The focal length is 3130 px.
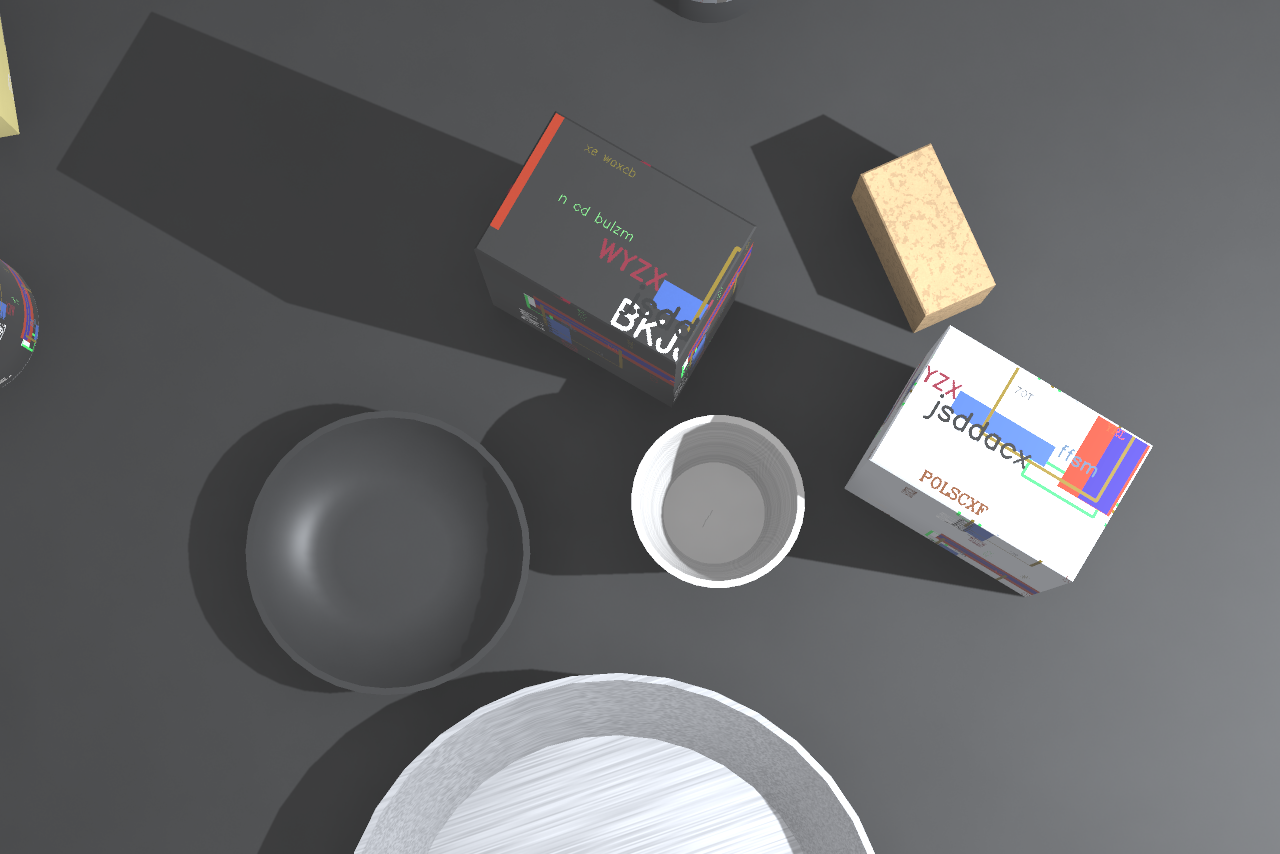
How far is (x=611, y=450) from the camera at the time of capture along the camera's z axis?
1.406 meters

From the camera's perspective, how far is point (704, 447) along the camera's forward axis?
4.500ft

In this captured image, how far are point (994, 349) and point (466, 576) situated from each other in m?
0.259

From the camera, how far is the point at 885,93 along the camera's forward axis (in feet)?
4.664

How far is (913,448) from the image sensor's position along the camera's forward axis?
1.251 metres

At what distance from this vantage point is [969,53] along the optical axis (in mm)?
1423

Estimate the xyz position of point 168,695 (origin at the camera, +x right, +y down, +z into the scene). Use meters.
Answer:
(-0.211, 0.120, 1.396)

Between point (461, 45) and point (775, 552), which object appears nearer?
point (775, 552)

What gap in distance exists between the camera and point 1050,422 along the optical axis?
1252 millimetres

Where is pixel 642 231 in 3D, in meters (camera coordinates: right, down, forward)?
(0.001, -0.078, 1.245)

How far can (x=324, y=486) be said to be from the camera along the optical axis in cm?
139.6

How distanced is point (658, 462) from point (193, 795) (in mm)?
259

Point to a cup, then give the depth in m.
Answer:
(718,501), 1.400 m

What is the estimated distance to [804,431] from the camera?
55.40 inches

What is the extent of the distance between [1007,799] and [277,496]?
1.152ft

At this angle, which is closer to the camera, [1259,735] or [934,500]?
[934,500]

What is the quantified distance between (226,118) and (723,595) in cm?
31.2

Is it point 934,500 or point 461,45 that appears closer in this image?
point 934,500
